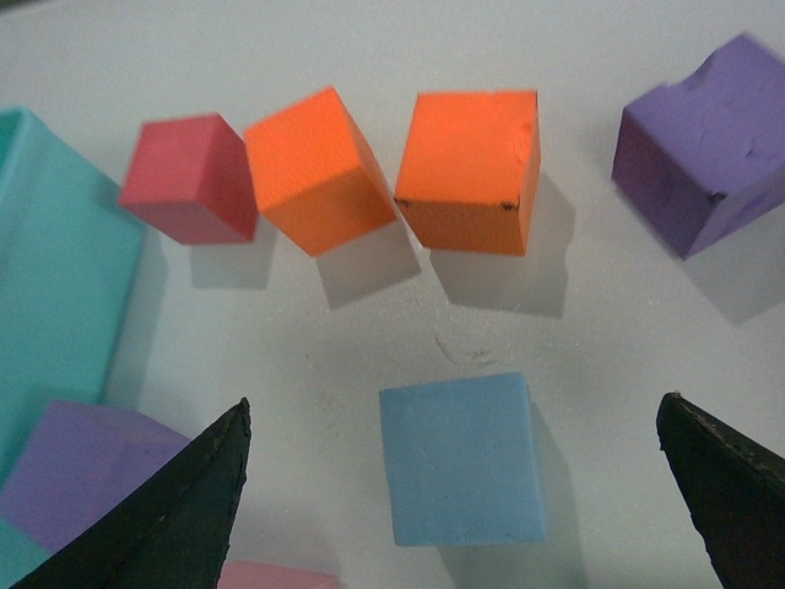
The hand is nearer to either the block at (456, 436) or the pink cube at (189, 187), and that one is the block.
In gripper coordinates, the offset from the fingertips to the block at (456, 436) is 0.016 m to the right, 0.069 m down and 0.061 m forward.
